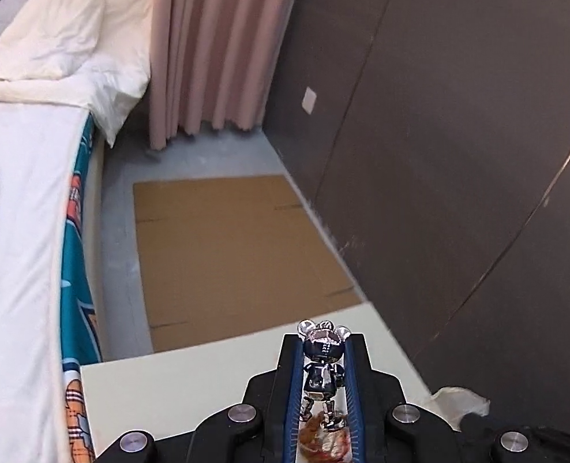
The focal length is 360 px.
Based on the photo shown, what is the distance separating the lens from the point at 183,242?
3.960 ft

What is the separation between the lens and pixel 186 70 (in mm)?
1440

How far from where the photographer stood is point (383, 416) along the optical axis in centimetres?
7.4

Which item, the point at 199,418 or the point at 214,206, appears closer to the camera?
the point at 199,418

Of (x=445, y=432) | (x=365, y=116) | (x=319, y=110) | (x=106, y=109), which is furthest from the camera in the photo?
(x=319, y=110)

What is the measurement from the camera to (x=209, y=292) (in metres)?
1.073

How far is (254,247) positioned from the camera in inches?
49.43

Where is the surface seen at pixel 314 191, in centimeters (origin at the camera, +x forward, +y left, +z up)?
(146.0, -12.1, 16.3)

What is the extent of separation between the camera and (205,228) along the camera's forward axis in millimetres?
1280

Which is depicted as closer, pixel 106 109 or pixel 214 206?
pixel 106 109

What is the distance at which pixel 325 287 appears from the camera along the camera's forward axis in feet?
3.878

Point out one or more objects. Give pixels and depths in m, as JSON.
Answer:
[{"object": "silver bear charm", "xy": [323, 365], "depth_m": 0.115}, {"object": "bed", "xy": [30, 236], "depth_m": 0.503}]

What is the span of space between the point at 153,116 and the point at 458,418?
1.485m

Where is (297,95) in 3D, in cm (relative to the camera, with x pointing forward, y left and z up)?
(152.7, -4.6, 61.5)

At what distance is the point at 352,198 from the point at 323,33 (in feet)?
2.311

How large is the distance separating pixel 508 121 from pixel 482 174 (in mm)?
144

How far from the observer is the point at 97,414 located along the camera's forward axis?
338 millimetres
